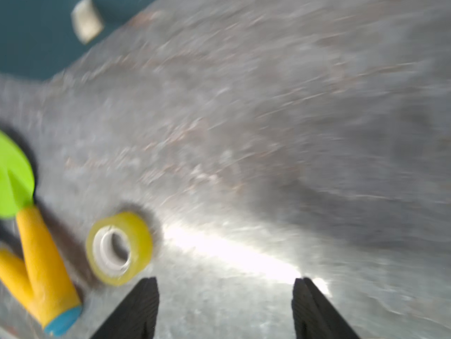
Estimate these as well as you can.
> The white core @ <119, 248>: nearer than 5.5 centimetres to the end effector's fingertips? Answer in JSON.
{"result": false}
